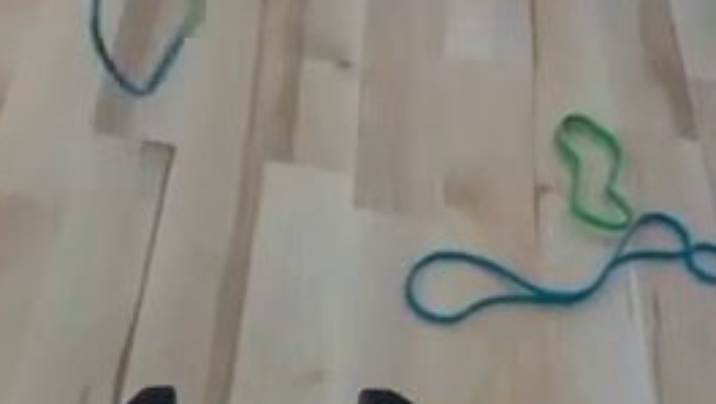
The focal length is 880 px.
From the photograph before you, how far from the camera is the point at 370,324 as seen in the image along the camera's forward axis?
0.384 m

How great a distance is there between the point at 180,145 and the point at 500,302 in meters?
0.165

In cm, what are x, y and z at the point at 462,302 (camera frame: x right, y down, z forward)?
(4.4, 4.5, 40.1)

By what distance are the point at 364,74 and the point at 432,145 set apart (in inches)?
2.16

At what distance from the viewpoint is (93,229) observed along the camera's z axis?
38.1cm

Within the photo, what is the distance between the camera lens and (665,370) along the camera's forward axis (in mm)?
403

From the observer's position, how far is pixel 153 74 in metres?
0.443

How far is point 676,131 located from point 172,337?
289 millimetres

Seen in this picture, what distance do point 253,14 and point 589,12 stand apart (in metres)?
0.193

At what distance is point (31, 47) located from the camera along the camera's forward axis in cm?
43.6

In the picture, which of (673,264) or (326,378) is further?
(673,264)

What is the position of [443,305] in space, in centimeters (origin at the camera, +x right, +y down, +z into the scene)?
(3.6, 4.6, 39.8)

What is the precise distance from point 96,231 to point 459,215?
0.558 feet

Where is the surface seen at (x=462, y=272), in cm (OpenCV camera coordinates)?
(4.5, 3.2, 41.1)

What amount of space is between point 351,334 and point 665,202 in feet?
0.596

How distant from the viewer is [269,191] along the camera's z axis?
0.415m

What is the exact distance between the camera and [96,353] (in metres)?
0.345

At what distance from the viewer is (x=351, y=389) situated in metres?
0.363

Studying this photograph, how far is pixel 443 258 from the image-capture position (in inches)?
16.25

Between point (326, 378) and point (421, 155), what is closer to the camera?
point (326, 378)

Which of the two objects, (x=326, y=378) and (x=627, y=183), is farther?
(x=627, y=183)
